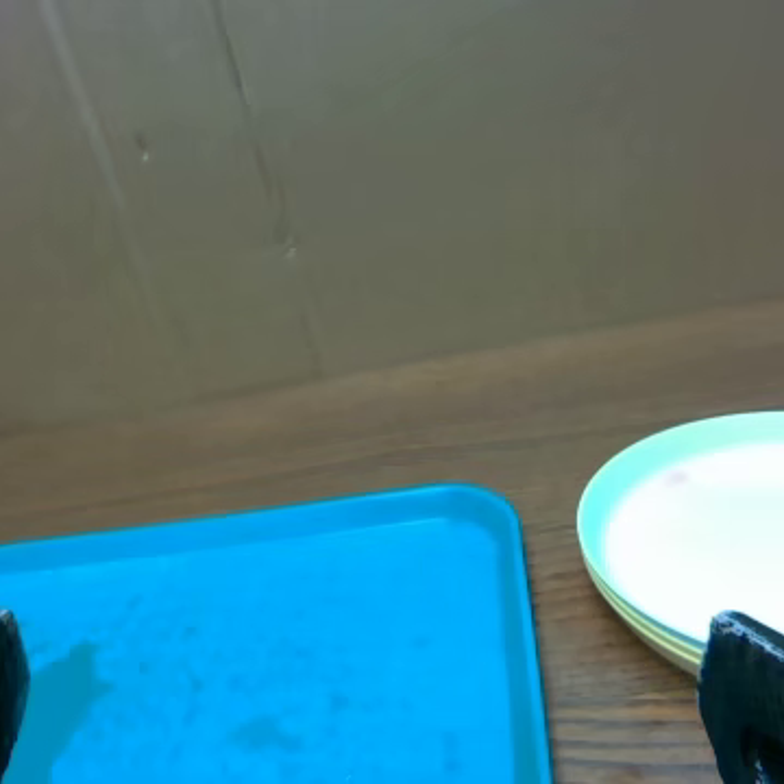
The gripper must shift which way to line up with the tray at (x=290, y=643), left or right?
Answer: left
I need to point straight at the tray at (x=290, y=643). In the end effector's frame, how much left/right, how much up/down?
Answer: left 36mm, then down 194mm
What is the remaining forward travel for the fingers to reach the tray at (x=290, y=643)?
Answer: around 199mm
